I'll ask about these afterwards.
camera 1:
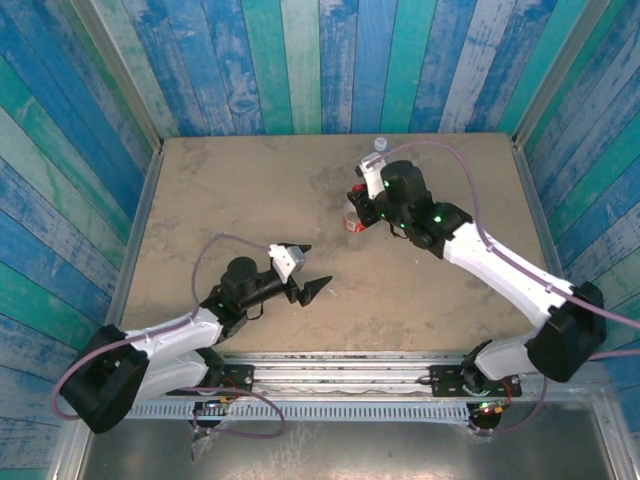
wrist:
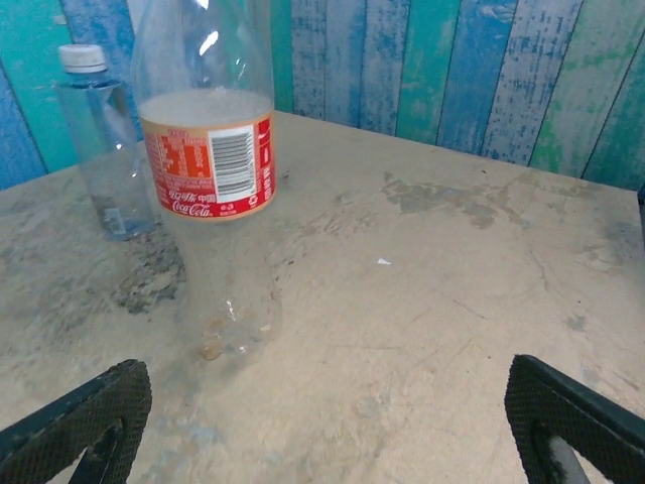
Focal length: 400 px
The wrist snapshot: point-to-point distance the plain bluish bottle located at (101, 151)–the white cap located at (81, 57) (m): 0.078
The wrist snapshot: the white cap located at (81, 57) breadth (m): 0.022
